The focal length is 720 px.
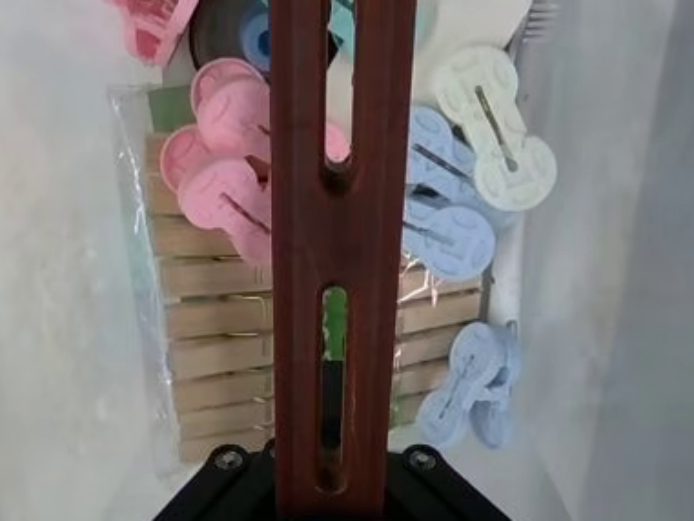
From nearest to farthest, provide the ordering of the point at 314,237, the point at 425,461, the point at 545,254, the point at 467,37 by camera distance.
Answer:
1. the point at 314,237
2. the point at 425,461
3. the point at 467,37
4. the point at 545,254

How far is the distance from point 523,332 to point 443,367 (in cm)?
3.7

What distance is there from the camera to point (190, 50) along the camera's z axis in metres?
0.235

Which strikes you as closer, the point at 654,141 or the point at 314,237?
the point at 314,237

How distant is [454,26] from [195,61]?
0.083 m

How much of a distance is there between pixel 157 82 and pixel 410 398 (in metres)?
0.154

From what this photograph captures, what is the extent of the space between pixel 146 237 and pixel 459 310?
0.122 metres

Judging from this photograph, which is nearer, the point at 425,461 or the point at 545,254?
the point at 425,461

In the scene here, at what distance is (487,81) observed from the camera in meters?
0.227

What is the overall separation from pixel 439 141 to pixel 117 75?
0.108m

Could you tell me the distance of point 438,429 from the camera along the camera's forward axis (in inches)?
11.10

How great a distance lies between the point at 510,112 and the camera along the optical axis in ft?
0.750

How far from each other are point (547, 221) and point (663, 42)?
0.070m

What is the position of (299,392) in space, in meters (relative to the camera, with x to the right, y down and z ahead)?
(-0.008, 0.023, 0.122)

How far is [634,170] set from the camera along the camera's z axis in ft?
0.871

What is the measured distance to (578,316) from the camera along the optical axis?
0.973 ft

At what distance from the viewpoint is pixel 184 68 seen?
0.777 feet

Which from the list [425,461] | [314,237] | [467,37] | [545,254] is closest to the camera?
[314,237]

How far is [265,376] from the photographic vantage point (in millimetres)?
260

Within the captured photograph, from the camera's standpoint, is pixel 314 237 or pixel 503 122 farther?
pixel 503 122

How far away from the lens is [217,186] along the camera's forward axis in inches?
8.50

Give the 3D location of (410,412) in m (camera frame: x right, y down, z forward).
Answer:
(0.025, 0.061, 0.290)

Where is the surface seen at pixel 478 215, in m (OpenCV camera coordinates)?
(0.042, -0.014, 0.237)
